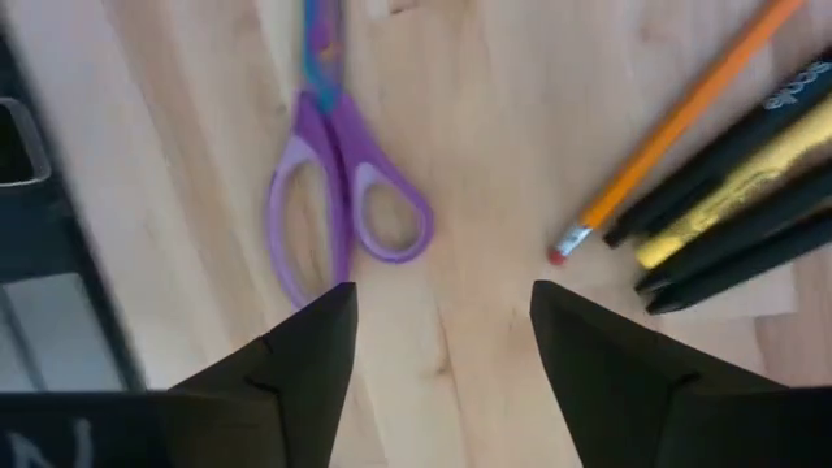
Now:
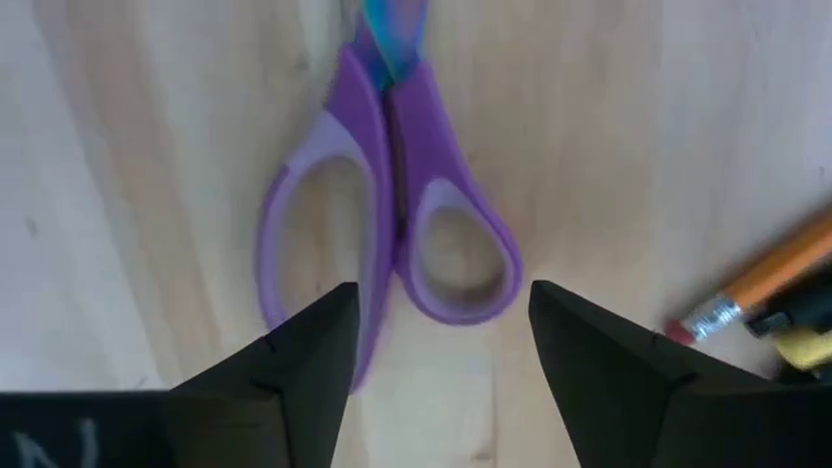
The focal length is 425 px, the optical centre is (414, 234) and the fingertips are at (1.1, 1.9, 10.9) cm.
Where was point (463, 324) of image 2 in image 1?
[403, 261]
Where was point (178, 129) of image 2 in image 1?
[216, 157]
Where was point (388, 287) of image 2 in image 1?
[349, 244]
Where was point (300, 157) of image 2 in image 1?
[283, 165]
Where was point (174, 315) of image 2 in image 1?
[229, 284]
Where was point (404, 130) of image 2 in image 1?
[341, 138]
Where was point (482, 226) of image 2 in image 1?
[398, 193]
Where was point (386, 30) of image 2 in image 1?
[320, 80]
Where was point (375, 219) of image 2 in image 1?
[331, 196]
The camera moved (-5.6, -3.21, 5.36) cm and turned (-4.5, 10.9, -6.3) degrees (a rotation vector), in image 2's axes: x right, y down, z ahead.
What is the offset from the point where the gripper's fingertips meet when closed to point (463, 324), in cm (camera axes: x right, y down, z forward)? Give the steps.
Same point in image 1: (403, 261)
Lens distortion: small
With the camera's turn undone = (403, 261) rotated by (4.5, -10.9, 6.3) degrees = (320, 222)
Parallax in x = 320 - 463 = -143 px
Pixels from centre = 320 - 414 = -94 px
Depth = (focal length * move right - pixels from centre * move ahead) / parallax = (425 * (-5.6) - (-94) * 5.36) / (-143) = (-2380 - (-503.84)) / (-143) = -1876.16 / (-143) = 13.1 cm
Right of the camera = (x - centre x) * depth / focal length = (463 - 414) * 13.1 / 425 = 1.5 cm
Down from the camera = (y - centre y) * depth / focal length = (324 - 234) * 13.1 / 425 = 2.8 cm
From the fingertips = (right, down, depth) - fingertips = (1.5, 2.8, 13.1) - (1.1, 1.9, 10.9) = (0.4, 0.9, 2.2) cm
Would closing now pinch that exact spot? no
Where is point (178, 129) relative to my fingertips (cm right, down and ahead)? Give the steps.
Same point in image 1: (216, 157)
Lens distortion: small
With the camera's turn undone = (216, 157) rotated by (4.5, -10.9, 6.3) degrees = (115, 81)
Parallax in x = 115 - 178 = -63 px
Pixels from centre = 115 - 414 = -299 px
Depth = (focal length * move right - pixels from centre * move ahead) / parallax = (425 * (-5.6) - (-299) * 5.36) / (-63) = (-2380 - (-1602.64)) / (-63) = -777.36 / (-63) = 12.3 cm
Right of the camera = (x - centre x) * depth / focal length = (178 - 414) * 12.3 / 425 = -6.8 cm
Down from the camera = (y - centre y) * depth / focal length = (129 - 234) * 12.3 / 425 = -3.0 cm
From the fingertips = (right, down, depth) - fingertips = (-6.8, -3.0, 12.3) - (1.1, 1.9, 10.9) = (-7.9, -4.9, 1.4) cm
Would closing now pinch that exact spot? no
